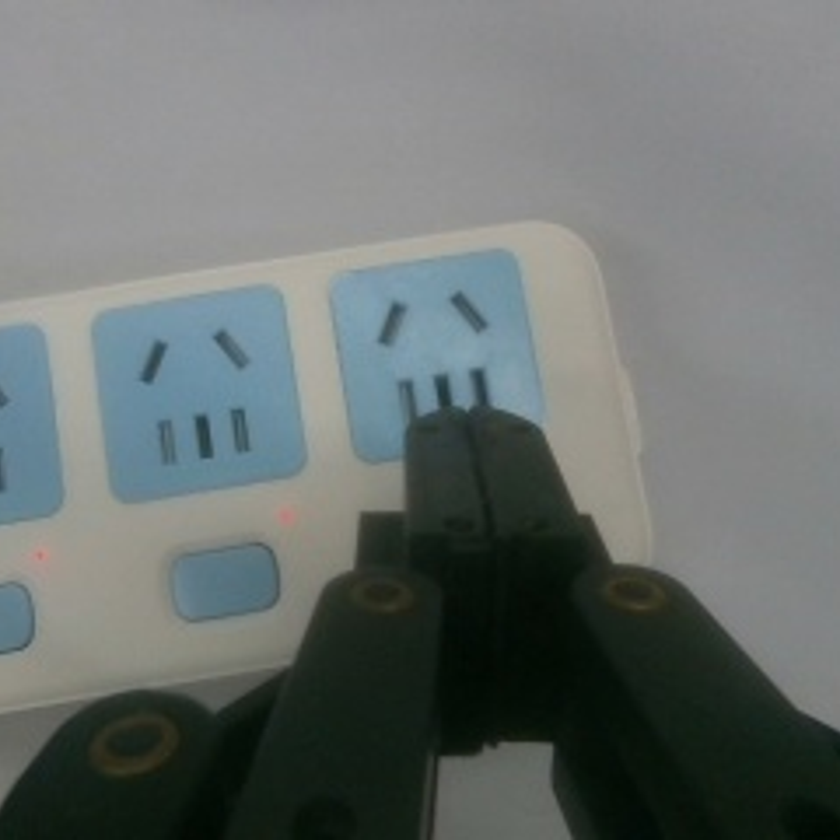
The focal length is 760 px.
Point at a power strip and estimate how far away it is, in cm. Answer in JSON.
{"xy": [19, 498], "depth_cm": 12.9}
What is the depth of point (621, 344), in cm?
16.6
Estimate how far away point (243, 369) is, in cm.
13.2
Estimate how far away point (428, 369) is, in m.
0.133
